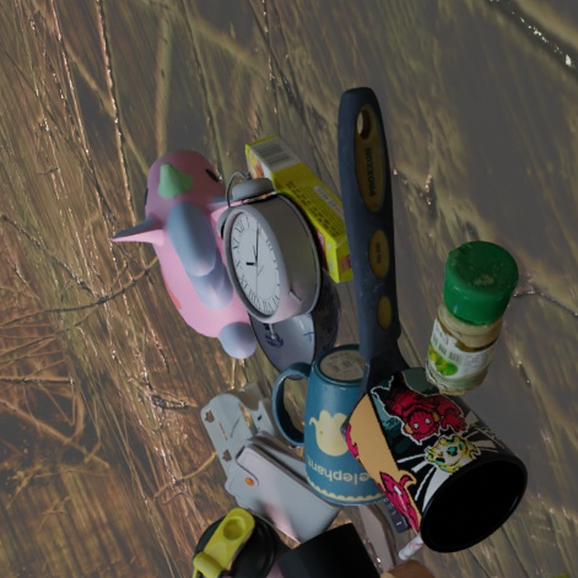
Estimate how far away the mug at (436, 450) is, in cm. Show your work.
Edges: (364, 393), (499, 528)
Actual span ≈ 13.0 cm
Apparent span = √((499 - 364)² + (528 - 393)²) = 191 px
Focal length ≈ 1130 px
Distance = focal length · actual span / apparent span = 1130 · 13.0 / 191 = 76.9 cm
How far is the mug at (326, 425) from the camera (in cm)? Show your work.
Edges: (335, 346), (356, 506)
Actual span ≈ 12.5 cm
Apparent span = √((356 - 335)² + (506 - 346)²) = 161 px
Distance = focal length · actual span / apparent span = 1130 · 12.5 / 161 = 87.7 cm
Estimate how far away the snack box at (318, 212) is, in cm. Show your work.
Edges: (248, 143), (352, 278)
Actual span ≈ 13.0 cm
Apparent span = √((352 - 248)² + (278 - 143)²) = 170 px
Distance = focal length · actual span / apparent span = 1130 · 13.0 / 170 = 86.4 cm
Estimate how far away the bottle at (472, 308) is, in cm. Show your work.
Edges: (487, 241), (456, 395)
Actual span ≈ 9.5 cm
Apparent span = √((487 - 456)² + (395 - 241)²) = 157 px
Distance = focal length · actual span / apparent span = 1130 · 9.5 / 157 = 68.4 cm
